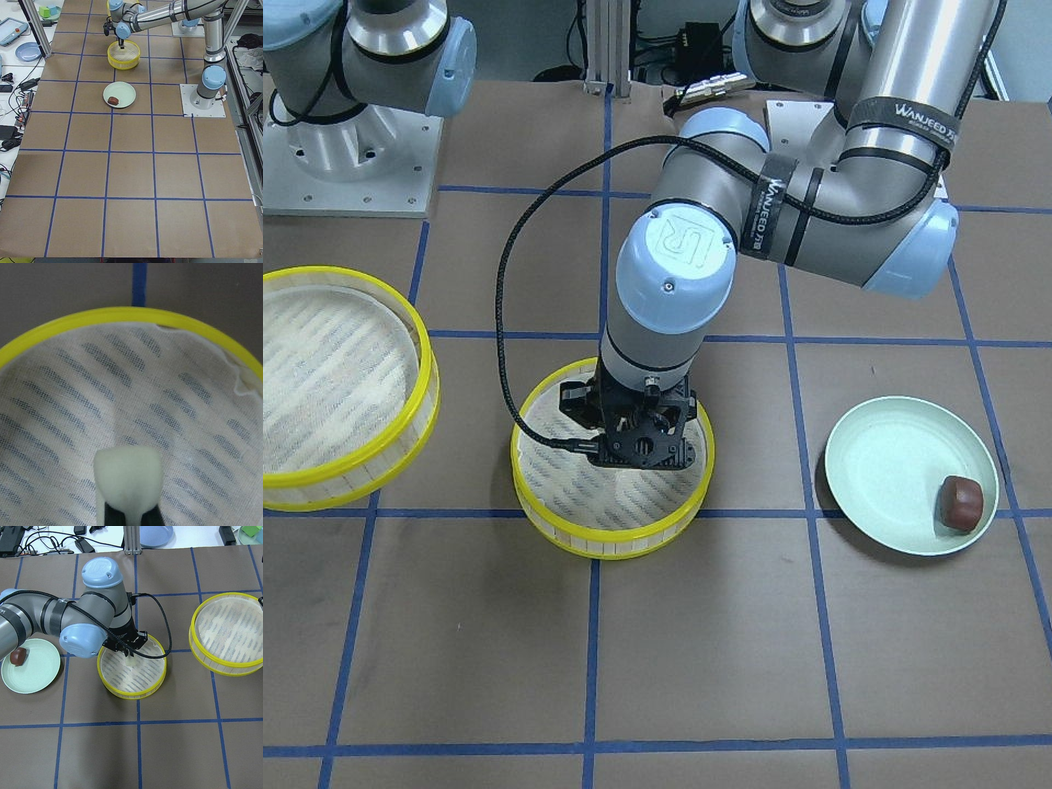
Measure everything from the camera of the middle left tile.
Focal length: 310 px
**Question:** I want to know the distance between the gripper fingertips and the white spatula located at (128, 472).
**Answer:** The gap is 1.2 in.

